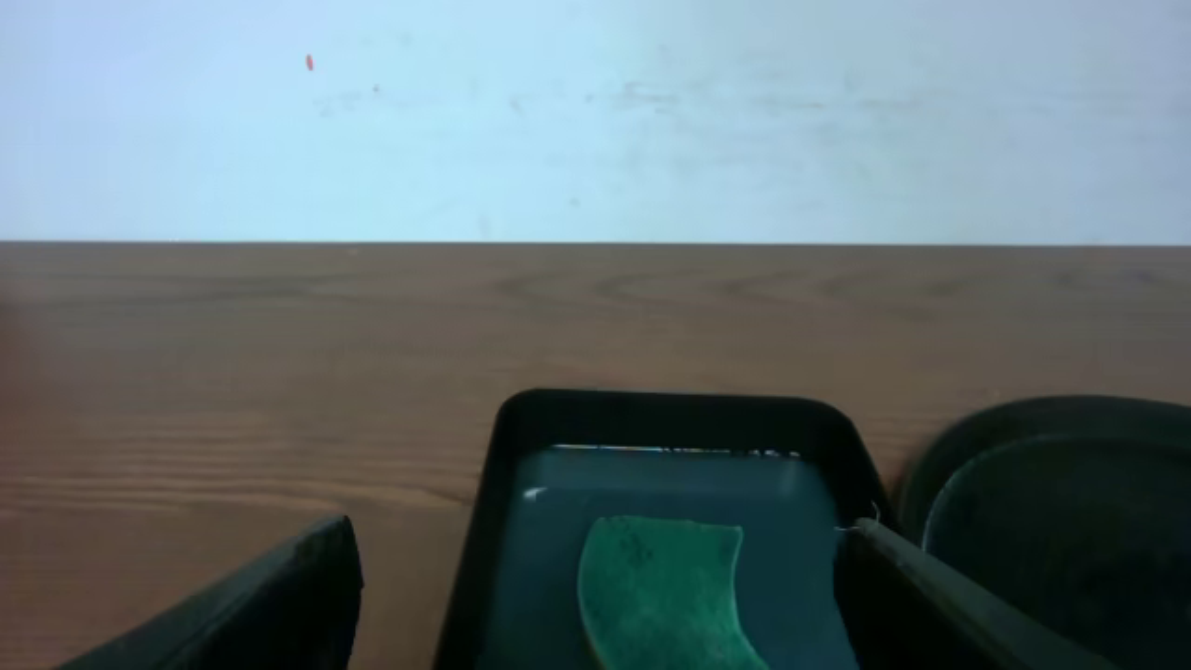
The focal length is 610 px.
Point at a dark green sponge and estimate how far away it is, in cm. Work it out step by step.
Location: (655, 564)
Endpoints: (579, 592), (734, 592)
Apparent size = 734 − 579 = 155 px
True size ≈ 6.1 cm
Distance from the camera = focal length × true size / apparent size = 610 × 6.1 / 155 = 24.0 cm
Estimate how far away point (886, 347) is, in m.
0.45
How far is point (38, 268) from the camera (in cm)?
52.5
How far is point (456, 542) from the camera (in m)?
0.29
